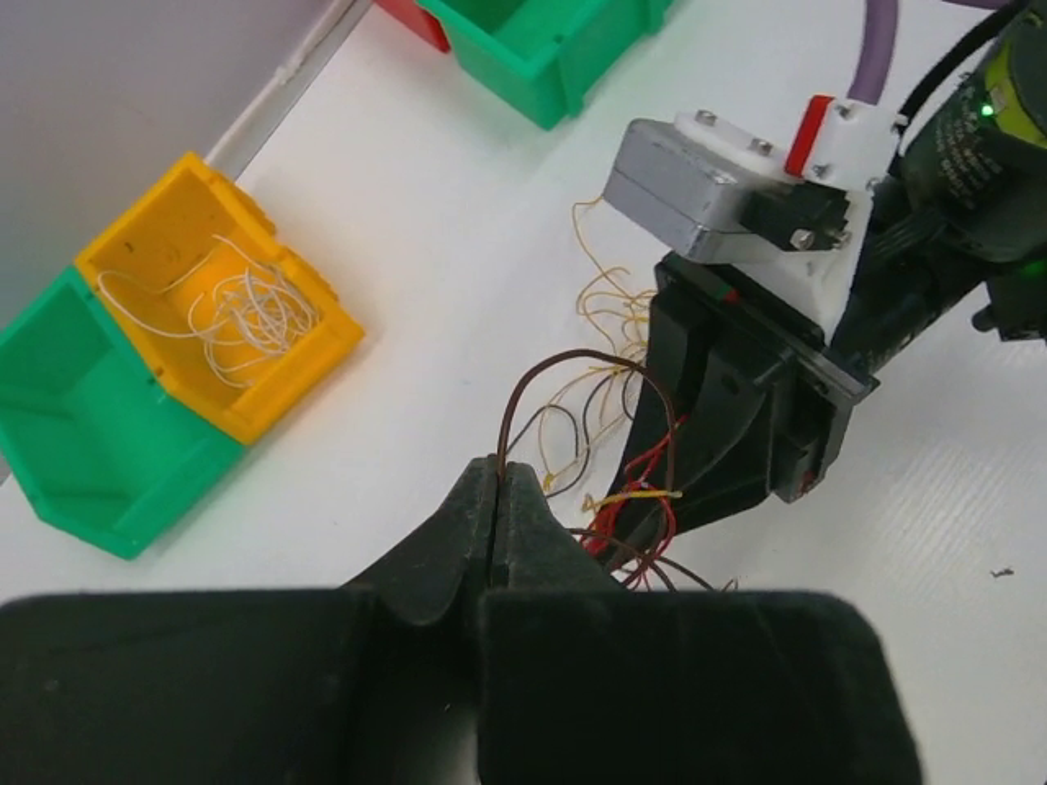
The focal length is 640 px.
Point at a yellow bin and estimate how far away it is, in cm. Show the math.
Pixel: (308, 352)
Endpoints: (130, 210), (302, 395)
Span in the image = sqrt((302 - 130)^2 + (395 - 210)^2) = 253 px
True span: about 18.4 cm
Depth = focal length * true span / span in the image = 640 * 18.4 / 253 = 46.5 cm
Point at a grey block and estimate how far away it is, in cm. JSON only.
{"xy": [686, 180], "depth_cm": 17.4}
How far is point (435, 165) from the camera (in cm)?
51.4
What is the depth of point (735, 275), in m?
0.218
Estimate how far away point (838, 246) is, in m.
0.178
